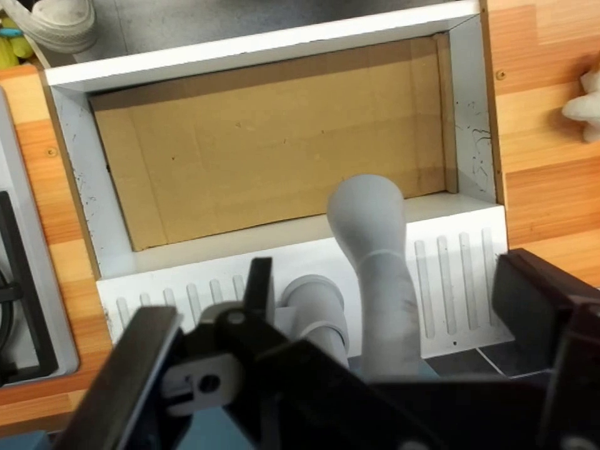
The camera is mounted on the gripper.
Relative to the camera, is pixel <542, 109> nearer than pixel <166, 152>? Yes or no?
yes
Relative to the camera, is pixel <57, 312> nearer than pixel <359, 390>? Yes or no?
no
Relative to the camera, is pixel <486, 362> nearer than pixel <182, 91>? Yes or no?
yes
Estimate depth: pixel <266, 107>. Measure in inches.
17.4in
